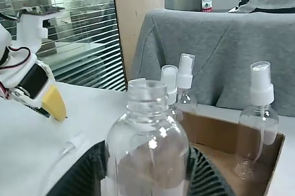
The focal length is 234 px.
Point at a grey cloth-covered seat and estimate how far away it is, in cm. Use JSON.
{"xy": [228, 47], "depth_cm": 38.7}
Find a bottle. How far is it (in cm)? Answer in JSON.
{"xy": [145, 171], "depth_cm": 12.2}
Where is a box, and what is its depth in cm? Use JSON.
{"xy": [220, 136], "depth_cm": 32.9}
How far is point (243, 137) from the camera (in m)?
0.291
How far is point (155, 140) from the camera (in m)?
0.118
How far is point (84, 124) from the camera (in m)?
0.517
